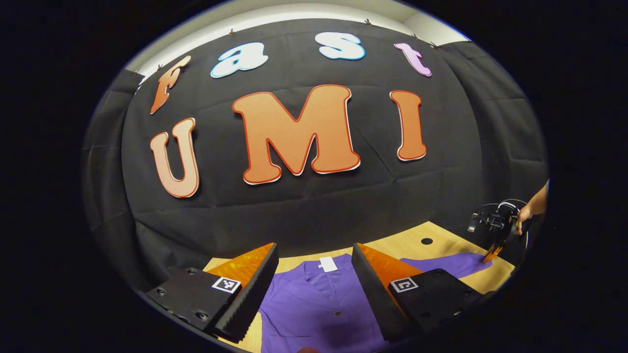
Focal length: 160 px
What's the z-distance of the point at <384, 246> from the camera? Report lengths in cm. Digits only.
57.6
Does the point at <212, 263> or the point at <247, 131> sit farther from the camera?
point at <212, 263>
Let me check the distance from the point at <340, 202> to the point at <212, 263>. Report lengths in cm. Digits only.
69.3
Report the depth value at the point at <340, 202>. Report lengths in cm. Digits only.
55.5
